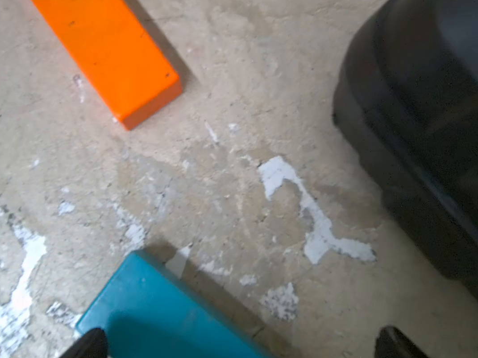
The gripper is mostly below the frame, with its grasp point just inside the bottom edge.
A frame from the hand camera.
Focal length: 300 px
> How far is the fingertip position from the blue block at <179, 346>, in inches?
0.9 inches
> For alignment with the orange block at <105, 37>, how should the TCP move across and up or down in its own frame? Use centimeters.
left 5.4 centimeters; up 8.0 centimeters
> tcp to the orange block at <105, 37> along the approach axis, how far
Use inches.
2.5 inches
